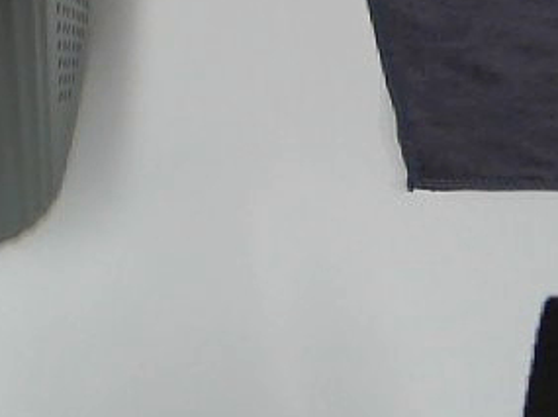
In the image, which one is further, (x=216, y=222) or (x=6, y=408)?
(x=216, y=222)

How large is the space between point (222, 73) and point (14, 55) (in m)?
0.188

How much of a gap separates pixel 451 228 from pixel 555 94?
0.110 metres

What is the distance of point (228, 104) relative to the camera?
1.619 feet

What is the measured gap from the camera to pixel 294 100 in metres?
0.500

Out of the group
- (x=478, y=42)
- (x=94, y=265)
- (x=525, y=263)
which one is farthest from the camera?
(x=478, y=42)

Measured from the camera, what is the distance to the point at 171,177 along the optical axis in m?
0.461

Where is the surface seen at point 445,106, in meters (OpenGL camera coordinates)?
(0.085, 0.053, -0.509)

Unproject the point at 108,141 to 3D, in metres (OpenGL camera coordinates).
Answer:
(-0.084, 0.032, -0.469)

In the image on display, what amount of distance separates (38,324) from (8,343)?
0.048 feet

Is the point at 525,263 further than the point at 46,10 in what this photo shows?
Yes

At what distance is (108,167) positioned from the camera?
1.507 feet

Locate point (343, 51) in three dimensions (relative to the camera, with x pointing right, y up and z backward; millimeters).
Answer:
(35, 85, -526)

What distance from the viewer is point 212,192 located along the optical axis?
1.502ft

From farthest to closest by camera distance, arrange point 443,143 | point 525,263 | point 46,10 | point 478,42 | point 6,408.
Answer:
point 478,42, point 443,143, point 525,263, point 6,408, point 46,10

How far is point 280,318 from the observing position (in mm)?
422

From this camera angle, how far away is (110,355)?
1.316 ft

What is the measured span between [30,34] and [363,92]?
221mm

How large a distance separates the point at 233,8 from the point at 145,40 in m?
0.056

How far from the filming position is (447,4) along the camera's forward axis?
1.826 feet

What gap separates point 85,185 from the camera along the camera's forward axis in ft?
1.480

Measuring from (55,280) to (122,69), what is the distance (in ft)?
0.437

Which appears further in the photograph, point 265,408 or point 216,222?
point 216,222
